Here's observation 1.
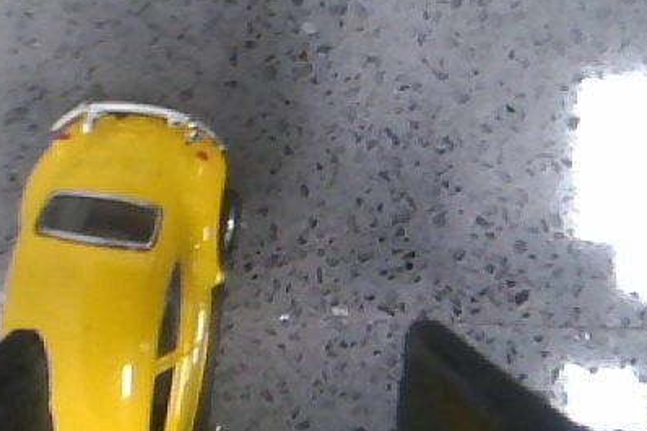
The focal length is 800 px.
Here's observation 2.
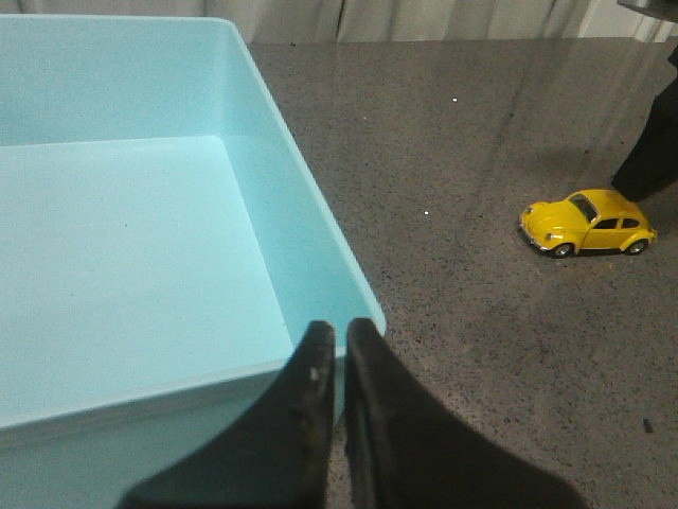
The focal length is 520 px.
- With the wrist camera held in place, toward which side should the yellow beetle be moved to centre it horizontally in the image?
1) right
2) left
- 2)
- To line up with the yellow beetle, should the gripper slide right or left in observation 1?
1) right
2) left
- 2)
